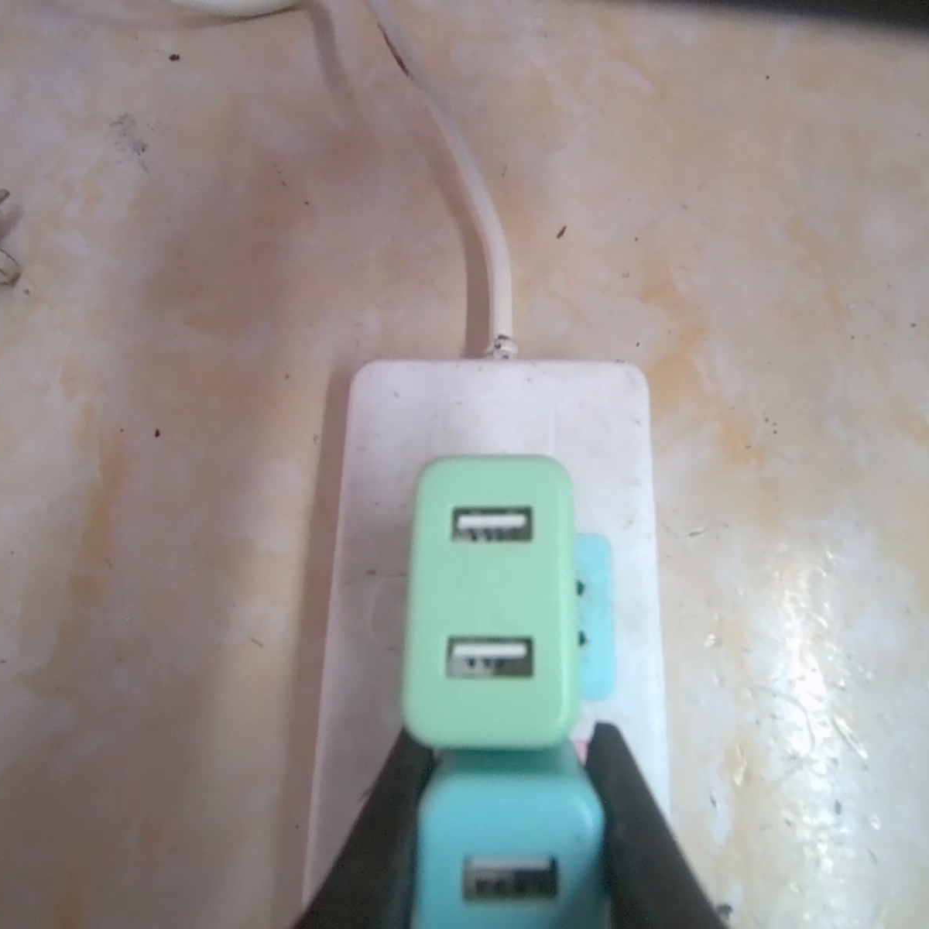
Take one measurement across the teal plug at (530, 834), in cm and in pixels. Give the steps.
Actual span: about 2.6 cm
Edges: (417, 834), (603, 834)
Span in pixels = 603 - 417 = 186 px
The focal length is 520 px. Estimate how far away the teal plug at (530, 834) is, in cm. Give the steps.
Distance from the camera = focal length * actual span / span in pixels = 520 * 2.6 / 186 = 7.3 cm
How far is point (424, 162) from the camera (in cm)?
19.0
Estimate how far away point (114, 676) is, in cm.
14.8
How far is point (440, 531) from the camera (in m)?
0.09
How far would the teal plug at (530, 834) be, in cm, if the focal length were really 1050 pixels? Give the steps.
Distance from the camera = focal length * actual span / span in pixels = 1050 * 2.6 / 186 = 14.7 cm
